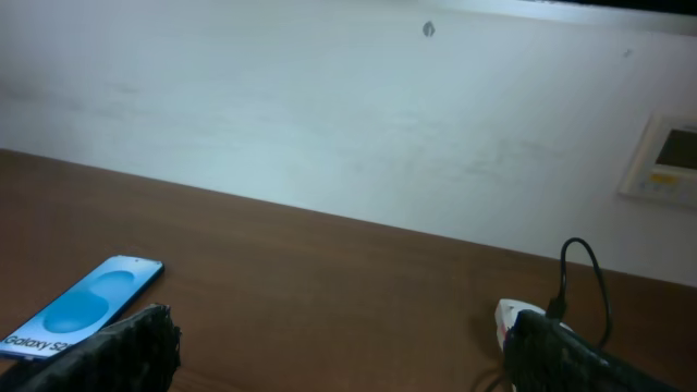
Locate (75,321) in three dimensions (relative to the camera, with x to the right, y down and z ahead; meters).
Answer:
(-0.273, 0.128, 0.354)

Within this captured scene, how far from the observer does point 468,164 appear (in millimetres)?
597

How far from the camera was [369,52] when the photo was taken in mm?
562

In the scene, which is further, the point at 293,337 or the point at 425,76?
the point at 425,76

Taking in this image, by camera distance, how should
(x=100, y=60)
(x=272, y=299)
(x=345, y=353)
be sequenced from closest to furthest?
(x=345, y=353) → (x=272, y=299) → (x=100, y=60)

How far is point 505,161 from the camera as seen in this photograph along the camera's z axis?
0.583 metres

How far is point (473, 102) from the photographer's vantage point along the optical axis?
22.05 inches

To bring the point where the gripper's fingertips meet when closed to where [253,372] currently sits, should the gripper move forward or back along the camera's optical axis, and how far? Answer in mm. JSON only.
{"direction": "forward", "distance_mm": 242}

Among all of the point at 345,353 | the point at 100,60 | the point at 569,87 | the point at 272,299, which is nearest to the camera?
the point at 345,353

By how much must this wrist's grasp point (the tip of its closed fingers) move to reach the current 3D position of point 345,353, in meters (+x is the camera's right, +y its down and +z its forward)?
(0.001, 0.133, 0.279)

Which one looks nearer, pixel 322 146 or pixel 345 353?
pixel 345 353

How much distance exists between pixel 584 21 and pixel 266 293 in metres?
0.576

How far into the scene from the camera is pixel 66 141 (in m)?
0.726

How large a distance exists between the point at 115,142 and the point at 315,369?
0.625 m

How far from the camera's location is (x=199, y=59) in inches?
24.24

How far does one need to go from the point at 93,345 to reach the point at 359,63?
1.845 feet

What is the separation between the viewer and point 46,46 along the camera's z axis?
2.164 feet

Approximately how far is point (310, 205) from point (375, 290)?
250mm

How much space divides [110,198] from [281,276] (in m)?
0.372

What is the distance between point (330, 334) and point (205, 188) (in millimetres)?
440

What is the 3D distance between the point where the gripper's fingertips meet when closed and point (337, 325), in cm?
33.7

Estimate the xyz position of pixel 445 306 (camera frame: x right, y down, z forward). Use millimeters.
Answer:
(133, 147, 466)

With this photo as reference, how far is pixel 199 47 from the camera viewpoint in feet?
1.995

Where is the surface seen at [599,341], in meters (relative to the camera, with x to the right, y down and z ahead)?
(0.321, 0.185, 0.442)

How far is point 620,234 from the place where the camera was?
59.1 cm

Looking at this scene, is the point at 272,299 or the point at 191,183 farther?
the point at 191,183

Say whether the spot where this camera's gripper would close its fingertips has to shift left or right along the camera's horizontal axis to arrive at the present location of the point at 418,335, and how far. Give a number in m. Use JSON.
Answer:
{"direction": "right", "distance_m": 0.086}
